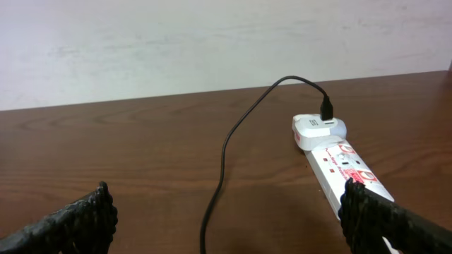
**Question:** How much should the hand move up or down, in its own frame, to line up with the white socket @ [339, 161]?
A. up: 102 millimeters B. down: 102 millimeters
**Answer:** B.

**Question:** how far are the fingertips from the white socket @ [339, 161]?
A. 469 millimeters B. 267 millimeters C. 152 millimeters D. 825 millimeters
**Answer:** B.

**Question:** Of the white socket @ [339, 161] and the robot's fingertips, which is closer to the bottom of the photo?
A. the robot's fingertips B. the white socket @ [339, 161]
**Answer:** A.

